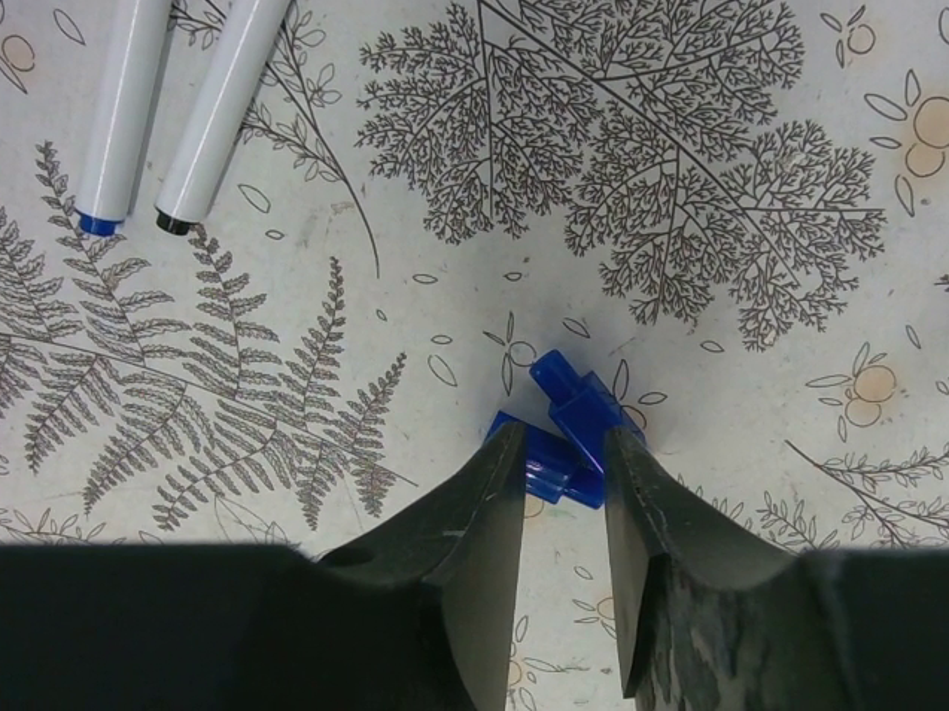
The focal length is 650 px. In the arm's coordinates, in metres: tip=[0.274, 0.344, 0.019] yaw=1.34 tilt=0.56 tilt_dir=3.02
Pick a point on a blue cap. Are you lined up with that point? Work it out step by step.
Blue cap: pixel (586, 412)
Spot straight below the gripper: (566, 428)
Error right in the image ~ 0.005 m
Error up in the image ~ 0.003 m
Image right, in the arm's axes = (cos(yaw), sin(yaw)) = (cos(1.34), sin(1.34)) = (0.229, 0.973)
Image up, in the arm's axes = (-sin(yaw), cos(yaw)) = (-0.973, 0.229)
Move = error right * image right + error up * image up = 0.005 * (0.229, 0.973) + 0.003 * (-0.973, 0.229) = (-0.002, 0.006) m
Goal = tip + move = (0.274, 0.344) + (-0.002, 0.006) = (0.272, 0.350) m
Distance to move = sqrt((-0.002)**2 + 0.006**2) = 0.006 m
Lined up (within 0.02 m)? 0.006 < 0.02, so yes
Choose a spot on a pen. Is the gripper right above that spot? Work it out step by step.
Pen: pixel (243, 48)
Spot straight below the gripper: (566, 428)
Error right in the image ~ -0.068 m
Error up in the image ~ 0.085 m
Image right, in the arm's axes = (cos(yaw), sin(yaw)) = (cos(1.34), sin(1.34)) = (0.229, 0.973)
Image up, in the arm's axes = (-sin(yaw), cos(yaw)) = (-0.973, 0.229)
Move = error right * image right + error up * image up = -0.068 * (0.229, 0.973) + 0.085 * (-0.973, 0.229) = (-0.098, -0.047) m
Goal = tip + move = (0.274, 0.344) + (-0.098, -0.047) = (0.176, 0.297) m
Distance to move = sqrt((-0.098)**2 + (-0.047)**2) = 0.109 m
Lined up (within 0.02 m)? 0.109 >= 0.02, so no
